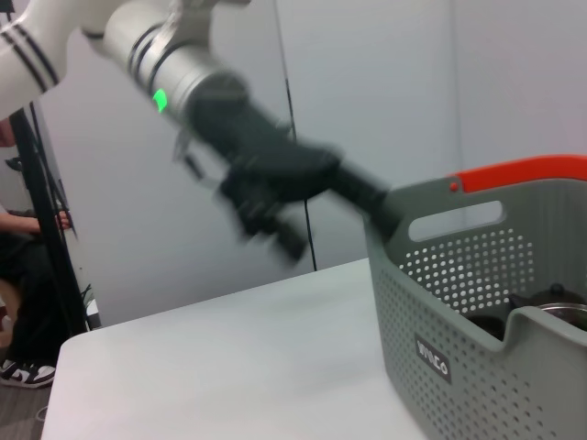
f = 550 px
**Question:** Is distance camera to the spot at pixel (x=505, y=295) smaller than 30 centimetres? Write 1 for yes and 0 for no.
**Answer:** 0

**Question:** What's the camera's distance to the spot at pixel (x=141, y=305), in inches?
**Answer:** The camera is 37.7 inches from the spot at pixel (x=141, y=305).

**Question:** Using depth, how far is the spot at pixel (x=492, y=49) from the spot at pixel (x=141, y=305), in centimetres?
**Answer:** That's roughly 68.7 centimetres.

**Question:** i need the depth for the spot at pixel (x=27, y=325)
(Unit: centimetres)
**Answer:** 237.2 centimetres from the camera.

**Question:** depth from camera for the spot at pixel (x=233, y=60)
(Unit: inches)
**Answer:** I'd estimate 35.0 inches.

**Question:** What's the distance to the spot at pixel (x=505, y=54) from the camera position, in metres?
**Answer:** Maybe 0.759 metres.

